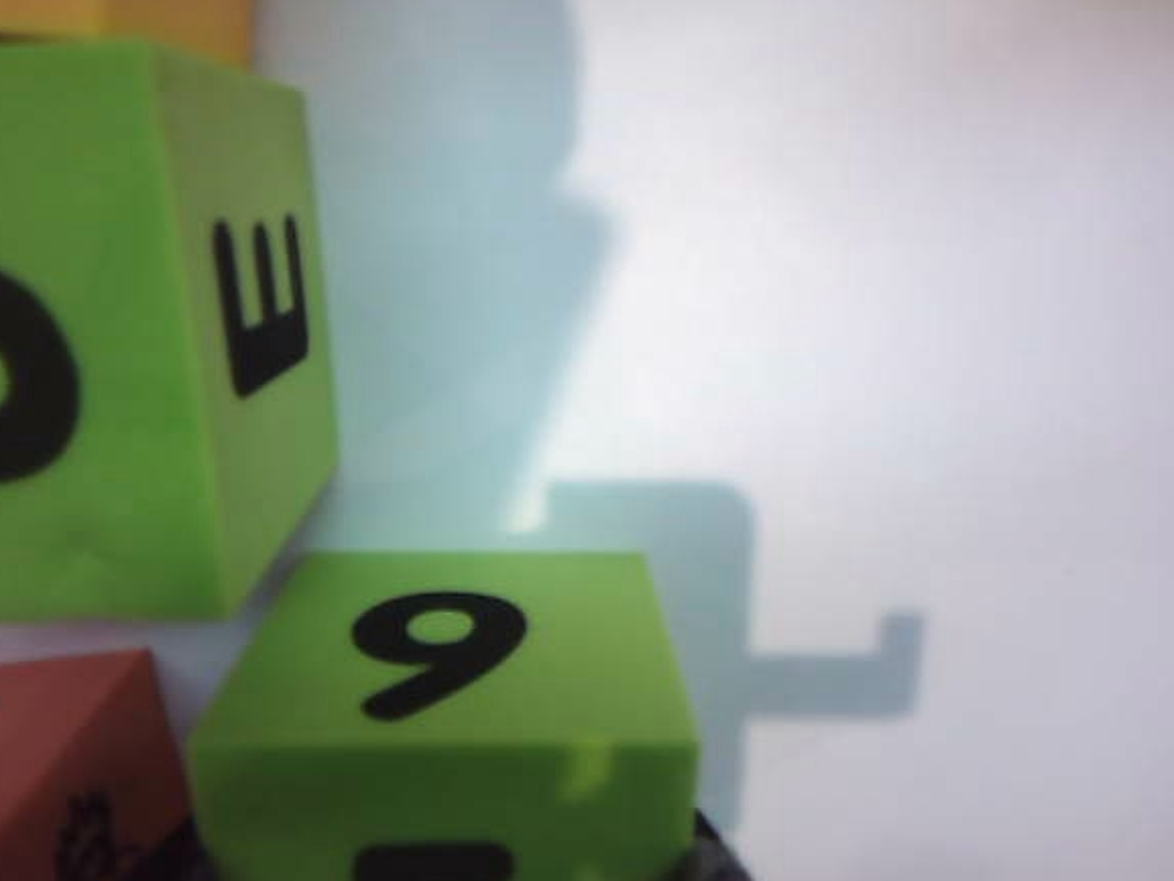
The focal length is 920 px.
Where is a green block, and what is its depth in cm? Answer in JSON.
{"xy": [104, 440], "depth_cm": 8.1}
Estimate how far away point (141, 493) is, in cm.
8.3
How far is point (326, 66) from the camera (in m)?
0.119
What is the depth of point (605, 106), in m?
0.120
